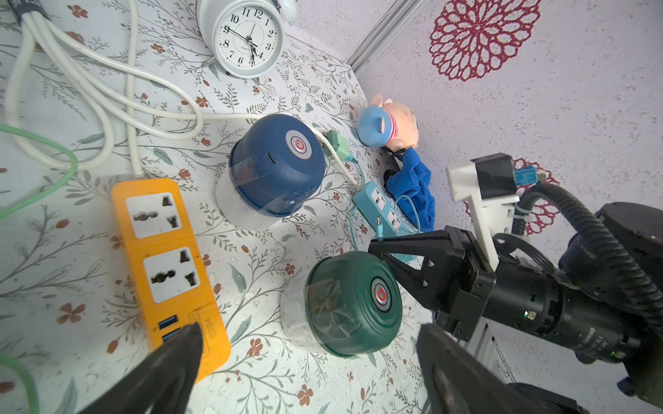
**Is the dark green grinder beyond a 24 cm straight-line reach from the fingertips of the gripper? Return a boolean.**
false

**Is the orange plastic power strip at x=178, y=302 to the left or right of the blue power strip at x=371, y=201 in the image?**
left

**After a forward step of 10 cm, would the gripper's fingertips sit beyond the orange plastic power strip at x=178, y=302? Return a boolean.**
true

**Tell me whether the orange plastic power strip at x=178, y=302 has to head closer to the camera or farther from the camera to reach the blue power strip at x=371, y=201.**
farther

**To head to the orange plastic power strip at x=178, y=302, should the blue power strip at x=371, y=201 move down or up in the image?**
down

